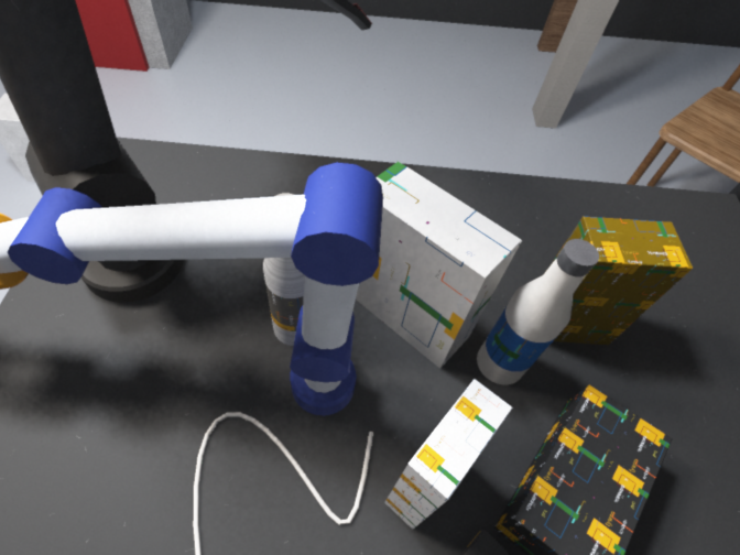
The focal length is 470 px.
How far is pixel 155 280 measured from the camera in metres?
0.61

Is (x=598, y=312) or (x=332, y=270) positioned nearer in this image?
(x=332, y=270)

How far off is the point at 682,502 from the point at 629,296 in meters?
0.23

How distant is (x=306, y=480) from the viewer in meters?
0.51

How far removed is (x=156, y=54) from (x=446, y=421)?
8.199 feet

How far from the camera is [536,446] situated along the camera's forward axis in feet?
1.84

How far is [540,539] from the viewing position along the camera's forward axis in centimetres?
44.6

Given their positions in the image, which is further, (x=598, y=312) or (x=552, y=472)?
(x=598, y=312)

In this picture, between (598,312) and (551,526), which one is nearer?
(551,526)

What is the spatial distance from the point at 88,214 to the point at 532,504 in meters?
0.48

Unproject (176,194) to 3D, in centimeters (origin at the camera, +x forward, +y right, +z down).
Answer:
(73.8, -31.3, -13.5)

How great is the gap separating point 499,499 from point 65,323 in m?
0.57

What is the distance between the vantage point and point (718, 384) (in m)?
0.63

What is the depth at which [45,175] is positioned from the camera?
1.578 feet

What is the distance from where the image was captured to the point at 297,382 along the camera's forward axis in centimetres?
54.0

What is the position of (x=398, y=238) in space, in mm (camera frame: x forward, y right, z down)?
(497, 28, -42)

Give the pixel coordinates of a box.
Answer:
(447, 454)

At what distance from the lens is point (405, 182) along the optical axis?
1.653ft
